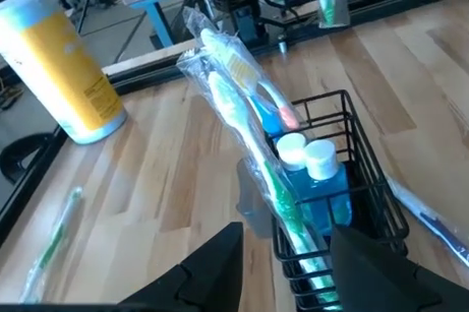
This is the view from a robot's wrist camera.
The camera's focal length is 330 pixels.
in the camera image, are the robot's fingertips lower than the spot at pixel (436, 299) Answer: No.
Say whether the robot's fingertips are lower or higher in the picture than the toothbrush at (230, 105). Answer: In the picture, the robot's fingertips appear lower than the toothbrush at (230, 105).
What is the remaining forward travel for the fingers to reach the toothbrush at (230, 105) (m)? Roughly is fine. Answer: About 0.09m, forward only.
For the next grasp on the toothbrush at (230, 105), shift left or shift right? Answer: The toothbrush at (230, 105)? left.
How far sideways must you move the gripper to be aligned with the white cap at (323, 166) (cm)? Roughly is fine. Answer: 4cm right.
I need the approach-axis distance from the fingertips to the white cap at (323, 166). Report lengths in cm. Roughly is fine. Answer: It's 14cm.
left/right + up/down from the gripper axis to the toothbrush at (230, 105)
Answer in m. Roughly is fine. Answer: You'd move 0.03m left and 0.04m up.
